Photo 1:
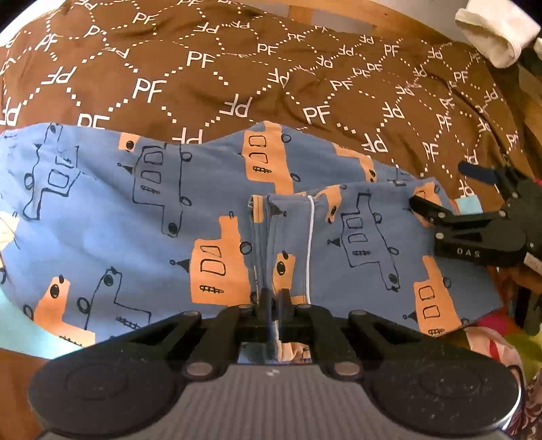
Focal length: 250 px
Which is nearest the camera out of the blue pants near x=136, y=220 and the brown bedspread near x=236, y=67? The blue pants, it seems.
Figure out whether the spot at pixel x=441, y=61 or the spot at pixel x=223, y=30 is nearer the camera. The spot at pixel x=223, y=30 sits closer.
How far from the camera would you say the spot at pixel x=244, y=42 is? It's roughly 285 millimetres from the lens.
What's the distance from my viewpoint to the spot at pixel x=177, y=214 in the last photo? It's about 173 millimetres away.
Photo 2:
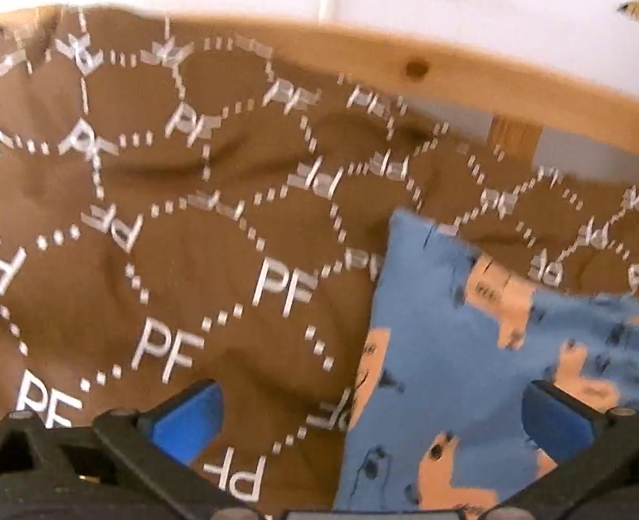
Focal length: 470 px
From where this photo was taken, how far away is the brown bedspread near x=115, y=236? About 229 millimetres from the camera.
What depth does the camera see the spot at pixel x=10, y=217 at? Around 202 millimetres.
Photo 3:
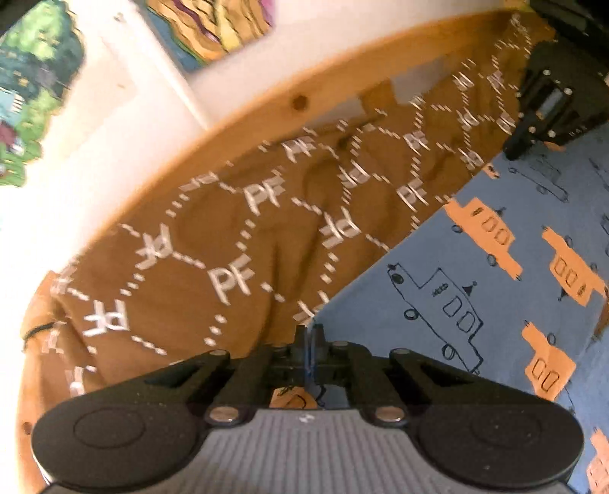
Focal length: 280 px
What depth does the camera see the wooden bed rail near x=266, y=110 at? Roughly 268 millimetres.
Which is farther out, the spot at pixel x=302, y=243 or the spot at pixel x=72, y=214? The spot at pixel x=72, y=214 sits farther back.
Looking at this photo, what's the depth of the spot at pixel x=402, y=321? Roughly 174 millimetres from the viewpoint.
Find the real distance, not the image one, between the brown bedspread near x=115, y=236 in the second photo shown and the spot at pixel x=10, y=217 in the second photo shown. Close to 59 millimetres.
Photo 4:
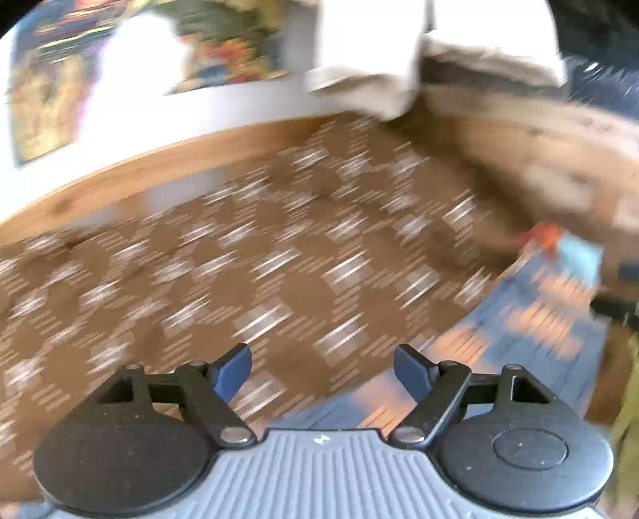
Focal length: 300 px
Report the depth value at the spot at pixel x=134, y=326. About 245 millimetres from the camera.
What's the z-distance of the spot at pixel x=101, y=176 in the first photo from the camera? 144 millimetres, roughly.
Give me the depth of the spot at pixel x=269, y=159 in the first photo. 220 millimetres, roughly.
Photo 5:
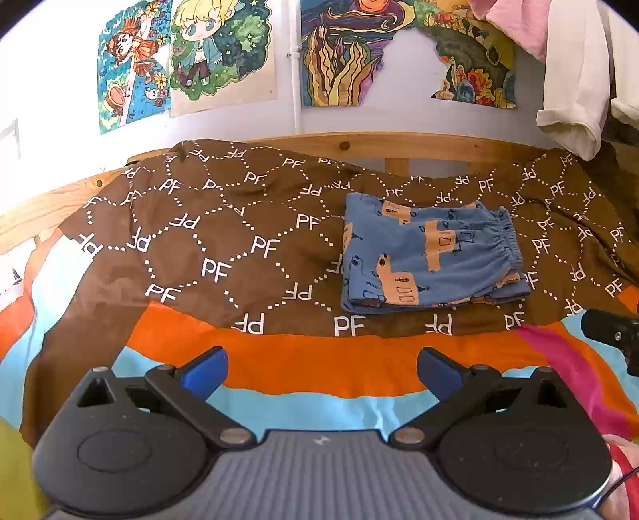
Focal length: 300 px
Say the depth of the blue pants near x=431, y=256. Approximately 324 millimetres.
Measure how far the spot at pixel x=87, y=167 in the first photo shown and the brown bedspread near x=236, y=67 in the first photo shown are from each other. About 198 millimetres.
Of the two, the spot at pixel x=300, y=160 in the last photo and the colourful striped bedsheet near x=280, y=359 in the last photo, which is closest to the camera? The colourful striped bedsheet near x=280, y=359 in the last photo, I think.
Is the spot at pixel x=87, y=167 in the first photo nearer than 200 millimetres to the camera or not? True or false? true
